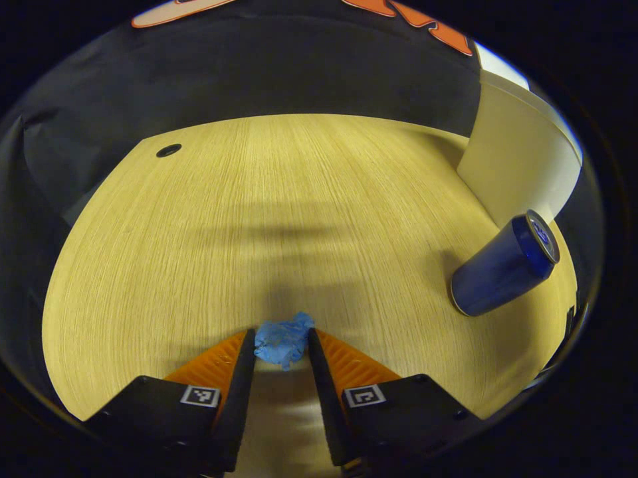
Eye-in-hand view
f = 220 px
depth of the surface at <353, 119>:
41.7 cm
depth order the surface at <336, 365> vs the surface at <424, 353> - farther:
The surface at <424, 353>
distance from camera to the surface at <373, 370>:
8.8 cm
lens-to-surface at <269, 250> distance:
18.4 cm
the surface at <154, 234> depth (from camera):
18.1 cm
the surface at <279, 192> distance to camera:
23.4 cm
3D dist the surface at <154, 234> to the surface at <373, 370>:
24.3 cm
